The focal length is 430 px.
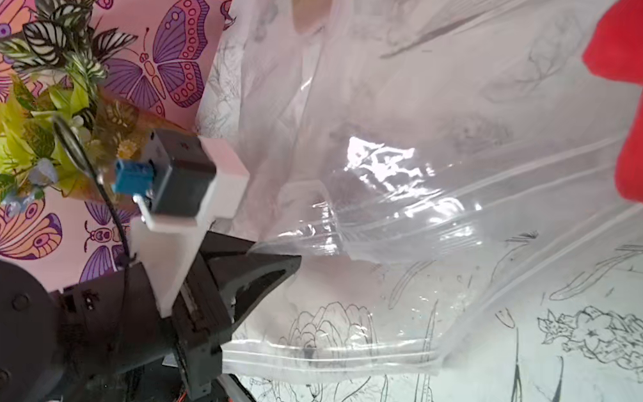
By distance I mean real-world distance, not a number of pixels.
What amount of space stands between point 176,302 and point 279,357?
18.3 centimetres

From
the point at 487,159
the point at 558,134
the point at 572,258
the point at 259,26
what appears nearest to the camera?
the point at 572,258

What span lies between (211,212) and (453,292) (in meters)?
0.175

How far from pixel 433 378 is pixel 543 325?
76 mm

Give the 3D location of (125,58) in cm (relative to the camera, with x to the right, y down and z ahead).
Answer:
(-33.7, -22.6, 70.5)

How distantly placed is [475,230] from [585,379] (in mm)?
100

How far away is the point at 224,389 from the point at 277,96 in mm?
326

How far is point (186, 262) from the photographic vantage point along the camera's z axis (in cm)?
23.0

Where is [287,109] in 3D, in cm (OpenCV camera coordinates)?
(-4.4, -9.9, 51.3)

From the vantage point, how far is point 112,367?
232 millimetres

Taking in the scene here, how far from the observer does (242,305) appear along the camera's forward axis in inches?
11.90

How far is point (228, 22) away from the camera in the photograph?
2.321 feet

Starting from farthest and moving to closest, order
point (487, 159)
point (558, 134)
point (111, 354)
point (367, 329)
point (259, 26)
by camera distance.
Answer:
point (259, 26)
point (367, 329)
point (487, 159)
point (558, 134)
point (111, 354)

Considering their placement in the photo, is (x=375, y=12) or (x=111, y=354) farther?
(x=375, y=12)

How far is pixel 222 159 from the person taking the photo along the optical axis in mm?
217

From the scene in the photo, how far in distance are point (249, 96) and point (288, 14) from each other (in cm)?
10.8

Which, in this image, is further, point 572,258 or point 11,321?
point 572,258

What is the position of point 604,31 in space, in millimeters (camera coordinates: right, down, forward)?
(88, -50, 156)

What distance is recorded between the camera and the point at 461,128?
0.335 m

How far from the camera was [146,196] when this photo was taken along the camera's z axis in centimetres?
20.9

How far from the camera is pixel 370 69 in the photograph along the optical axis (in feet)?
1.395

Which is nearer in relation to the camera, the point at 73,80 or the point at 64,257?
the point at 73,80

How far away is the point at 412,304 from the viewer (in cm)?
32.3
